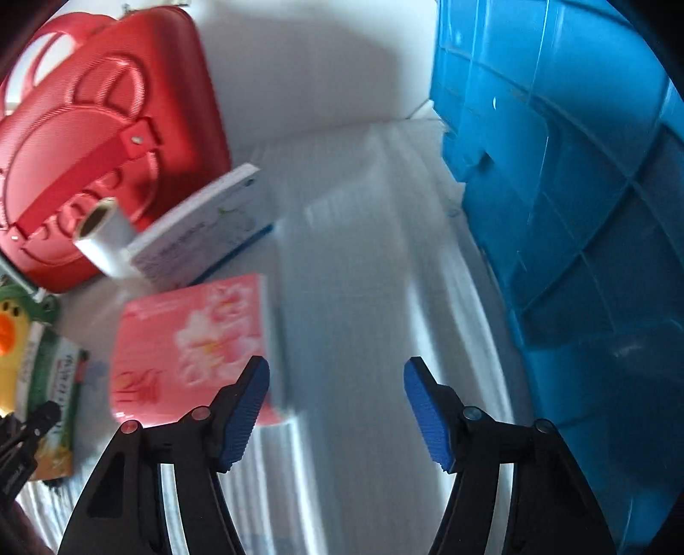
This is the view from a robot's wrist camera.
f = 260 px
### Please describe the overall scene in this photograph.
Two dark gripper fingers with blue inner pads extend over a pale, wrinkled covering. A red case with a handle, a pink package with a floral design, a white box and a small white roll are gathered on the left. A large blue item with a ridged surface stands along the right side.

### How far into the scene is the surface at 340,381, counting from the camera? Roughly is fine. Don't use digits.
sixteen centimetres

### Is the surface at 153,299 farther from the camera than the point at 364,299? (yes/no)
no

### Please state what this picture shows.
The picture shows a robotic gripper positioned above a pale, shiny covered surface that holds several household items beside a large blue object.

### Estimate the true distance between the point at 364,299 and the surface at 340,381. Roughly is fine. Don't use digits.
six centimetres

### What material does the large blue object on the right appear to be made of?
Plastic

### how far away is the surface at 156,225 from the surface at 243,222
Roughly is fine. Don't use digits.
seven centimetres

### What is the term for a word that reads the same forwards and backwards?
A palindrome

